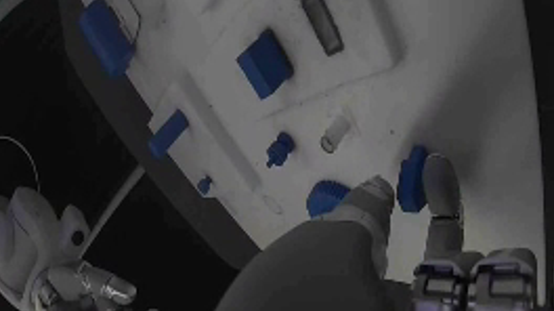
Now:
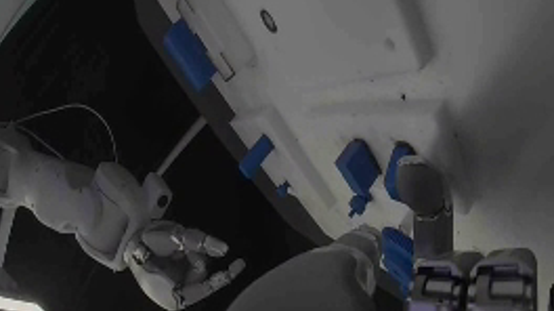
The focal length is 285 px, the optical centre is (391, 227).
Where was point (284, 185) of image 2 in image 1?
[204, 182]
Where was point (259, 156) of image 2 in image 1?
[170, 131]
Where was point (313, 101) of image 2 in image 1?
[220, 28]
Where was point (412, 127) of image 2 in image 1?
out of view
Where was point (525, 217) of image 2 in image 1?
[462, 41]
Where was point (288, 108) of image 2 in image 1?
[198, 60]
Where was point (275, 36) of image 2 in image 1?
out of view
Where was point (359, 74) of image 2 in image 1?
out of view
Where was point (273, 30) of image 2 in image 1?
out of view
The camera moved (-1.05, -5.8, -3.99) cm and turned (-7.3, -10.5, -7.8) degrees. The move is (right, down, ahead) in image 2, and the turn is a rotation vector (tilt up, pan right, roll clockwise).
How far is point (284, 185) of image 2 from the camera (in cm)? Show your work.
In image 1: (204, 182)
Lens distortion: too large to triangulate
Depth ≈ 32.0 cm
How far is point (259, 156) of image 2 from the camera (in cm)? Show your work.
In image 1: (170, 131)
Lens distortion: too large to triangulate
Depth ≈ 25.1 cm
